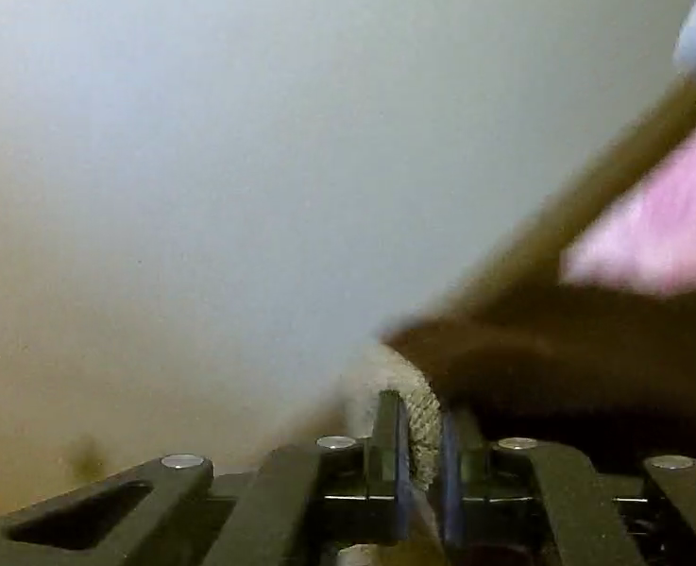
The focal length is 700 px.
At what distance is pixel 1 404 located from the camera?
4.320 feet

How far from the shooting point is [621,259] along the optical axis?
53.6cm

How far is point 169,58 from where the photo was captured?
1195 mm

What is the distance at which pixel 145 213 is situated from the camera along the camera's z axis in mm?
1281

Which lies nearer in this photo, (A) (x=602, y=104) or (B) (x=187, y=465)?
(B) (x=187, y=465)

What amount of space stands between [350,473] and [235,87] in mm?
1226

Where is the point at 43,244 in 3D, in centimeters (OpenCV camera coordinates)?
(-57.5, -6.7, 124.4)

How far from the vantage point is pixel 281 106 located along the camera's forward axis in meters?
1.281

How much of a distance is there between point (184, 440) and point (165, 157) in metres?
0.594

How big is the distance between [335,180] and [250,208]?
17.3 centimetres

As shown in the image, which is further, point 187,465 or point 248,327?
point 248,327

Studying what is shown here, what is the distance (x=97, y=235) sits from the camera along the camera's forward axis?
4.166 ft

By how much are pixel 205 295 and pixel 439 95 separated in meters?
0.603

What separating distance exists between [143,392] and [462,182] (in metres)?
0.782

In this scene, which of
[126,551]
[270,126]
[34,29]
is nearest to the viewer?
[126,551]

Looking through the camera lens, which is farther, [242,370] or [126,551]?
[242,370]

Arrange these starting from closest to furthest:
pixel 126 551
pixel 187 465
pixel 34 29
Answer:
pixel 126 551
pixel 187 465
pixel 34 29

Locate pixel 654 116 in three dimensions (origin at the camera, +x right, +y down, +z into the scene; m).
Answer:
(0.704, -0.382, 1.488)

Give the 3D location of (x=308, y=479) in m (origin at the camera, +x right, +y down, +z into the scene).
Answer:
(-0.005, 0.025, 0.088)

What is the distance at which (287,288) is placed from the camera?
1405mm

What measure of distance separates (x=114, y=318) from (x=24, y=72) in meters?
0.497

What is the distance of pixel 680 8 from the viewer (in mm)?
1409

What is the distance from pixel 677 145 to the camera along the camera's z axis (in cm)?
144.6
